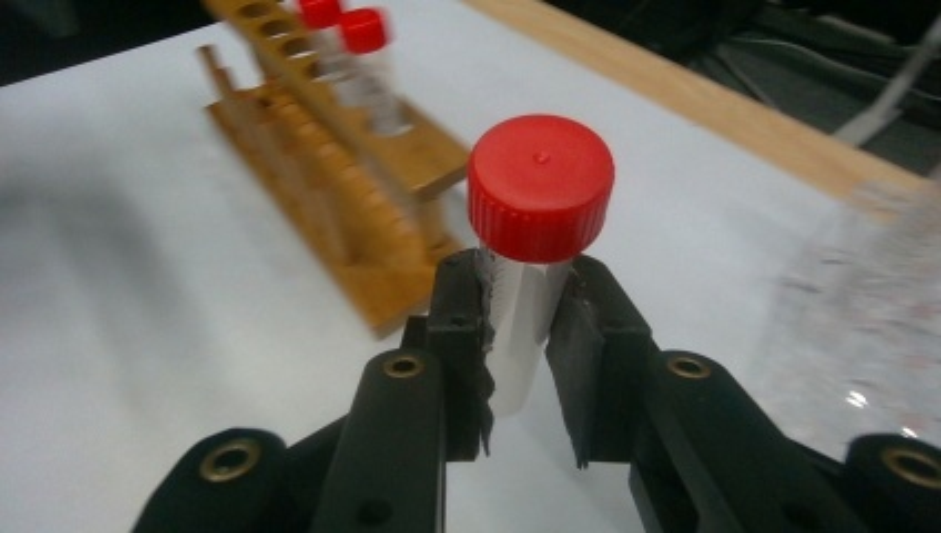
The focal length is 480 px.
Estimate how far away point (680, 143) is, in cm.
34.6
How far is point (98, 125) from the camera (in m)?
0.367
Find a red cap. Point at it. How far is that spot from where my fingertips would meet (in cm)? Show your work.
Where the fingertips would meet: pixel (507, 294), depth ~ 11.2 cm
Red cap: pixel (540, 167), depth ~ 6.4 cm
Ahead = object depth - fingertip depth = 6.4 - 11.2 = -4.8 cm
Right of the fingertips ~ 0.1 cm
Down from the fingertips ~ -2.0 cm
Total distance = sqrt(ahead**2 + right**2 + down**2) = sqrt((-4.8)**2 + 0.1**2 + (-2.0)**2) = 5.2 cm
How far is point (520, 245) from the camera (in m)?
0.065
